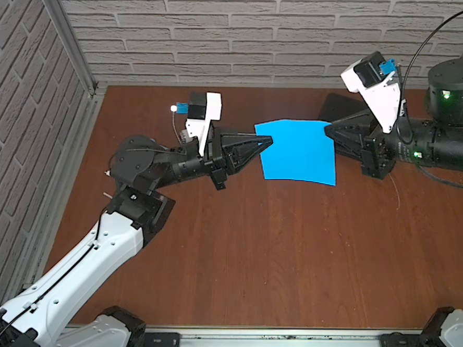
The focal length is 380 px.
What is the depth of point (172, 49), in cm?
115.7
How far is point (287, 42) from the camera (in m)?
1.15
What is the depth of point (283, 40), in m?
1.13
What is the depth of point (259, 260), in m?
0.88
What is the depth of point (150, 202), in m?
0.57
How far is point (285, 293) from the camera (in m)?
0.83
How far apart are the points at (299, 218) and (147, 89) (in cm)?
64.0
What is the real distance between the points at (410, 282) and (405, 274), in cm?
1.8
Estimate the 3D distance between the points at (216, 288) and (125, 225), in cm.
39.2
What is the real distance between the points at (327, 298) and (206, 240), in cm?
30.4
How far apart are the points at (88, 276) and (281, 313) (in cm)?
48.3
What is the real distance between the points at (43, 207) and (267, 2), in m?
0.82
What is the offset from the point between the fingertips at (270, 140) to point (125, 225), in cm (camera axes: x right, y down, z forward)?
-20.7, 11.7, -5.4
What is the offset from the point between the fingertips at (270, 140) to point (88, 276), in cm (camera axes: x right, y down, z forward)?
-23.3, 16.3, -11.8
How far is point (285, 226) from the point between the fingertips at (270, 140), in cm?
42.2
